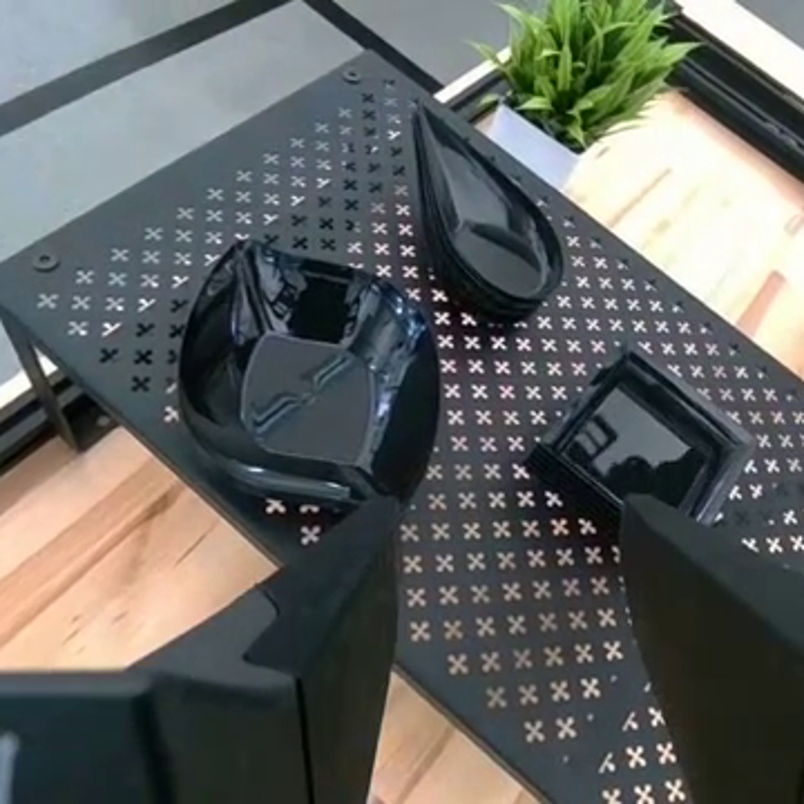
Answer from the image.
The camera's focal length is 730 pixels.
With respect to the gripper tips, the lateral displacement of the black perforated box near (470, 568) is 0.4 cm to the left.
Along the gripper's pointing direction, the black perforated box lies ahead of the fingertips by 12.1 cm.
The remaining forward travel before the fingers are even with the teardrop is 20.2 cm.
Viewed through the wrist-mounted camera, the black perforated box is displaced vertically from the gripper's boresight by 8.2 cm down.
